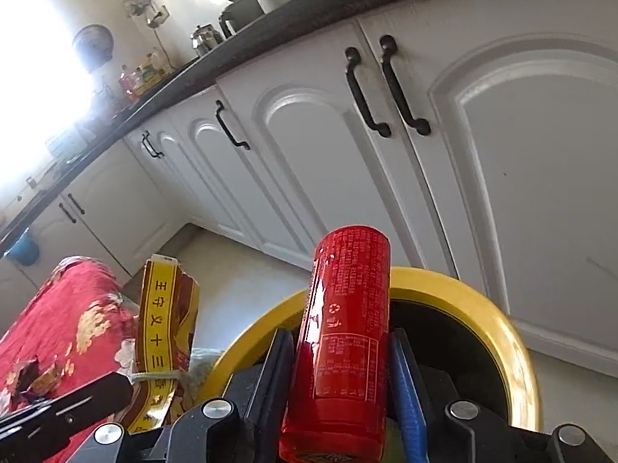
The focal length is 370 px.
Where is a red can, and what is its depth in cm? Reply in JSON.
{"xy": [334, 419], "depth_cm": 9.3}
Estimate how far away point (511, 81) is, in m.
0.29
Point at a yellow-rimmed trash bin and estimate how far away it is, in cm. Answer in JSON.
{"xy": [456, 331], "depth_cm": 26.3}
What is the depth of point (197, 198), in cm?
135.6
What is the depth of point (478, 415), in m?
0.07
